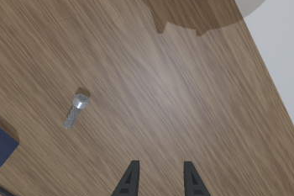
<question>Must the end effector translate rightward to align with the bolt at pixel column 75, row 109?
A. No
B. Yes</question>
<answer>A.</answer>
<question>How far to go forward till I'm level with the bolt at pixel column 75, row 109?
A. 0.066 m
B. 0.046 m
C. 0.032 m
D. 0.023 m</question>
<answer>A.</answer>
